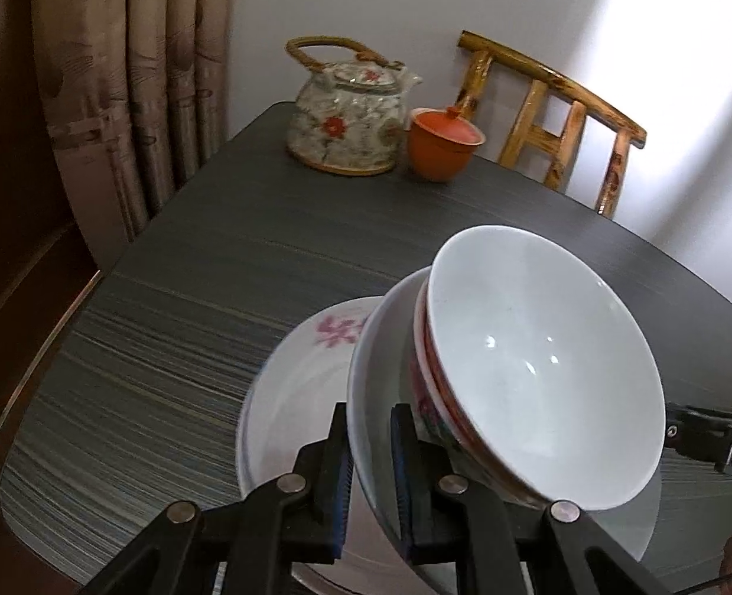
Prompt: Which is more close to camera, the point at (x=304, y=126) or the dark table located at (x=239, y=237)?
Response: It's the dark table located at (x=239, y=237).

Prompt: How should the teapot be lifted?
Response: Gently, by its top handle, keeping it level.

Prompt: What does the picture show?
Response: A black gripper is at a dark table with stacked white dishes, and a teapot, a small orange pot and a wooden chair are behind them.

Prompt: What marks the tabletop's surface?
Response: It has fine streaks running across it, like wood grain.

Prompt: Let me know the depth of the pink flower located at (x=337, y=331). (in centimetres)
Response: Close to 20.6 centimetres.

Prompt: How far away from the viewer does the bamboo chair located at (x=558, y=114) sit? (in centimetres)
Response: 56.4 centimetres or so.

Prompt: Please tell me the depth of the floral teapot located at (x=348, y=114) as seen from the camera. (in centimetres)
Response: It's about 33.0 centimetres away.

